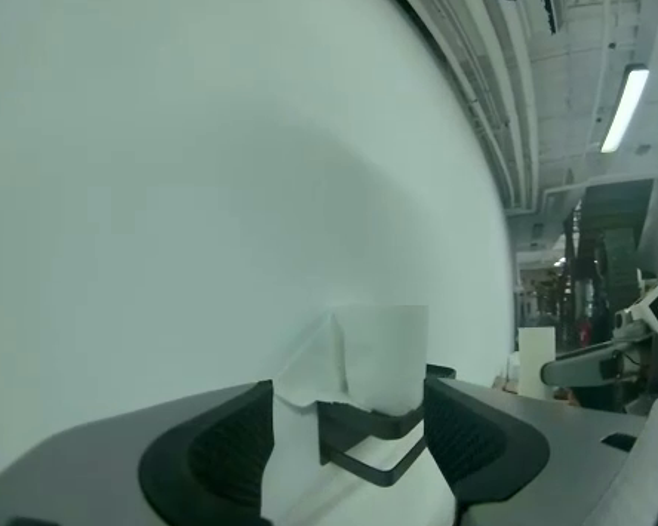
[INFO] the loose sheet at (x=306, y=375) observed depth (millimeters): 200
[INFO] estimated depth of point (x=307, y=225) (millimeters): 221
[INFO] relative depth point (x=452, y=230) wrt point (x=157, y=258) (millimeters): 445
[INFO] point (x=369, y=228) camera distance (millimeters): 293
